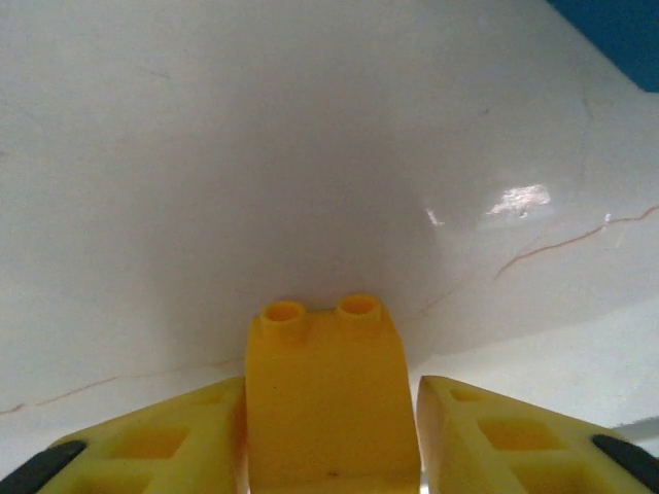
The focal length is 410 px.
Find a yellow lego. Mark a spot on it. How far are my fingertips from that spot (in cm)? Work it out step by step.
Where the fingertips would meet: pixel (336, 397), depth ~ 9.4 cm
Yellow lego: pixel (331, 416), depth ~ 7.6 cm
Ahead = object depth - fingertip depth = 7.6 - 9.4 = -1.8 cm
Right of the fingertips ~ -0.1 cm
Down from the fingertips ~ -0.3 cm
Straight-line distance = sqrt(ahead**2 + right**2 + down**2) = sqrt((-1.8)**2 + (-0.1)**2 + (-0.3)**2) = 1.8 cm
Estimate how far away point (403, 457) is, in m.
0.075
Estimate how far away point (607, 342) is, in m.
0.109
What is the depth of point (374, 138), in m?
0.080
